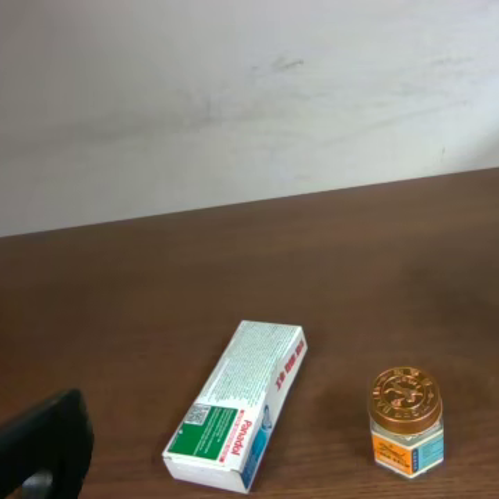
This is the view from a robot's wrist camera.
Based on the wrist camera, what up or down move of the end effector aligns it with the box near (214, 452)?
a) 15 centimeters up b) 15 centimeters down

b) 15 centimeters down

Would the gripper have to move left or right to meet the round gold embossed lid?
a) right b) left

a) right

What direction, left or right, puts the gripper in line with the box near (214, 452)?
a) right b) left

b) left

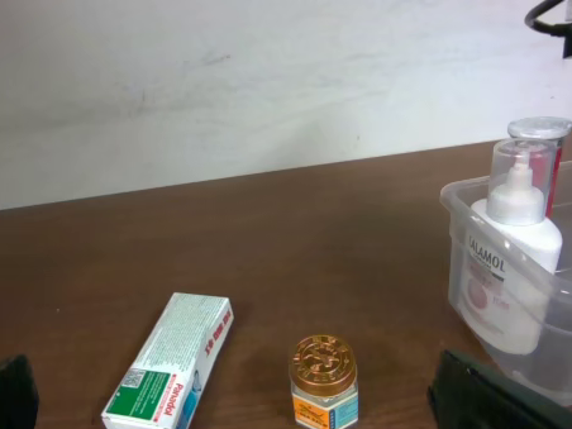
Based on the wrist camera, what up or down move of the end effector aligns it with the box near (148, 413)?
a) 14 centimeters down b) 14 centimeters up

a) 14 centimeters down

Would the gripper have to move left or right to meet the box near (148, 413)?
a) left b) right

a) left

What direction, left or right, puts the gripper in line with the small gold-lidded jar?
a) left b) right

b) right

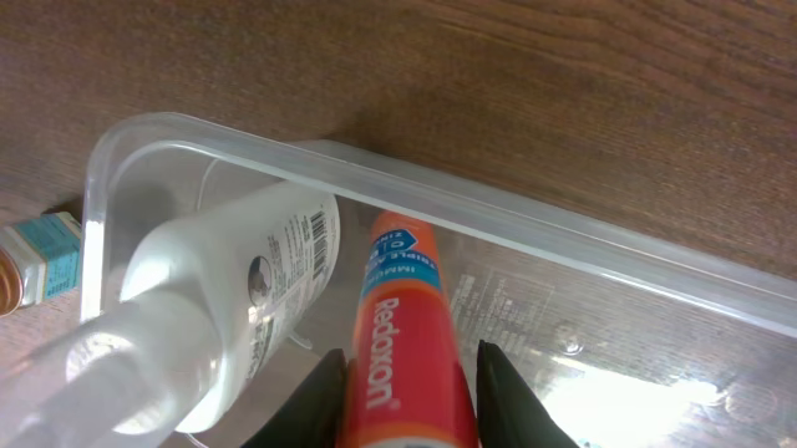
Would the gripper have to move left or right to meet the small bottle near (40, 242)?
a) left b) right

a) left

